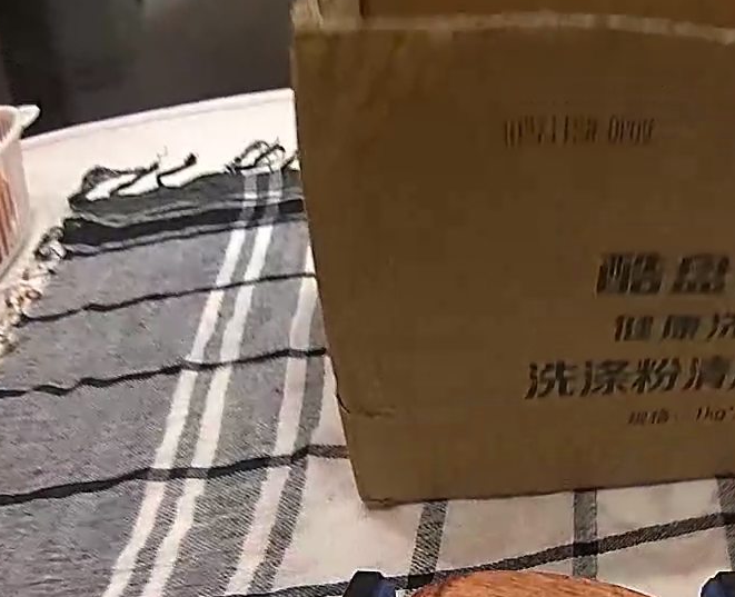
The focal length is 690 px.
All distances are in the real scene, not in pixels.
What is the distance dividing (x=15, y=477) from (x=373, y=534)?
0.156m

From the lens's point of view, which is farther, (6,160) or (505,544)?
(6,160)

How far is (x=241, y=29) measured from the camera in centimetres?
60.9

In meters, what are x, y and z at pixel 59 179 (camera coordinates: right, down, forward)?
(-0.252, -0.101, 0.508)

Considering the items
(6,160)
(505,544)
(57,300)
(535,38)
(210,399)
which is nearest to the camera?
(535,38)

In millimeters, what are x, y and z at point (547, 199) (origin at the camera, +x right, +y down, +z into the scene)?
(38, -22, 145)

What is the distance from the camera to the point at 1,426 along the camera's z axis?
27.4 centimetres

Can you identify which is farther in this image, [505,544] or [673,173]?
[505,544]

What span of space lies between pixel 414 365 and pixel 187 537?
0.104 meters

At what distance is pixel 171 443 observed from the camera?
0.828ft

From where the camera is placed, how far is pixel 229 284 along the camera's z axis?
339 millimetres

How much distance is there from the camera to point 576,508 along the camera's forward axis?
0.204 meters

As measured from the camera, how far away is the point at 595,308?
0.162m

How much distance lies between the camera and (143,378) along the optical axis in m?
0.288

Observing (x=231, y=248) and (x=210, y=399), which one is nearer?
(x=210, y=399)

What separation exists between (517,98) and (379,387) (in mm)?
85

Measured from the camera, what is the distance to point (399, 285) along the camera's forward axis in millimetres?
161

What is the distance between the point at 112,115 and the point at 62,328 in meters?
1.457

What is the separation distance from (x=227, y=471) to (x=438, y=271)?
124mm

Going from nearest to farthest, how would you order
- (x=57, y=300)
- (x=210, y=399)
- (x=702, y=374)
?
(x=702, y=374), (x=210, y=399), (x=57, y=300)

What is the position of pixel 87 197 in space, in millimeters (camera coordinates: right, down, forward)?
(-207, -78, 467)

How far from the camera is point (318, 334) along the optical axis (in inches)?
11.63

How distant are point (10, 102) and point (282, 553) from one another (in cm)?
174.5
